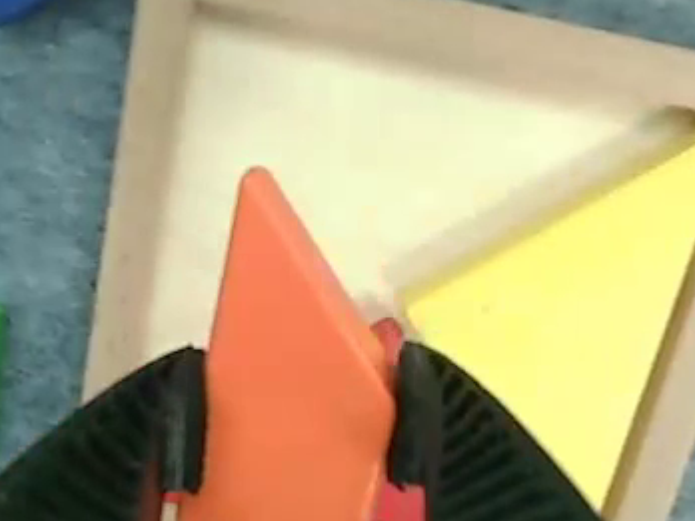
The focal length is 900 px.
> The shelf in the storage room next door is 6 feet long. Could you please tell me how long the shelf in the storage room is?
6 feet long
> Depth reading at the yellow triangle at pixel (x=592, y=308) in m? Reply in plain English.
0.172 m or so.
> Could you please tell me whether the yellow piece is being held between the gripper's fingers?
No, the gripper is holding an orange piece instead.
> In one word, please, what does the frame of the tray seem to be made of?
Wood
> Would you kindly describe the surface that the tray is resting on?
The tray is resting on a mottled blue-grey surface.
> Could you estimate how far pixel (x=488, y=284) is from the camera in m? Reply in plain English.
0.171 m, roughly.
